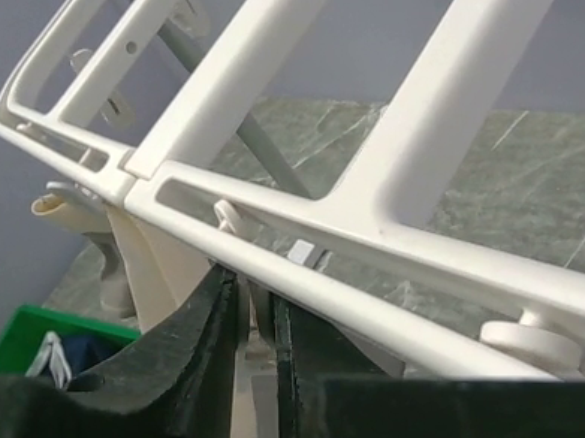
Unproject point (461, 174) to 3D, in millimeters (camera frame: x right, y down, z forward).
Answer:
(195, -52, 682)

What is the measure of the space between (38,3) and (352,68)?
0.493 m

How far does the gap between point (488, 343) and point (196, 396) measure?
41mm

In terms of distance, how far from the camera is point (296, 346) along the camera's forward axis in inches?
3.59

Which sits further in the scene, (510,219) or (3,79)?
(3,79)

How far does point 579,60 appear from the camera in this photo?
0.594 m

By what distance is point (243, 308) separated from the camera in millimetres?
132

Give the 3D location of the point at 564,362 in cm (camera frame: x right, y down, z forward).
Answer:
(3.7, 1.9, 8.1)

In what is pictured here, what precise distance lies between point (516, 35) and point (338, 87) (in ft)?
2.480

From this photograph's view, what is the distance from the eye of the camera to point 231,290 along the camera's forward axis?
12.3 centimetres

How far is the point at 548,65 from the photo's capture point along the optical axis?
0.619 meters

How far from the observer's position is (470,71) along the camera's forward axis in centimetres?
10.3

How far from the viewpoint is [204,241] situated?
127 millimetres

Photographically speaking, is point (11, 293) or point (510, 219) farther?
point (11, 293)

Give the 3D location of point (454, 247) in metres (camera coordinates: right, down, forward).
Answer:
(0.024, 0.004, 0.089)

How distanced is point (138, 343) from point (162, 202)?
0.062 metres

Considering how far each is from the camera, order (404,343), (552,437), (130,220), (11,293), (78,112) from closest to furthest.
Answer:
(552,437), (404,343), (130,220), (78,112), (11,293)

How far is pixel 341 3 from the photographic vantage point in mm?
700

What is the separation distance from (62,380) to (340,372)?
30.35 inches

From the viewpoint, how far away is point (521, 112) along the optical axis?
2.253 ft

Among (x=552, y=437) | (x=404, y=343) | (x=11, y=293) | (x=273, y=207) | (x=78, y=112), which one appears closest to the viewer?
(x=552, y=437)

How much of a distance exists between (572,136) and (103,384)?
0.659m
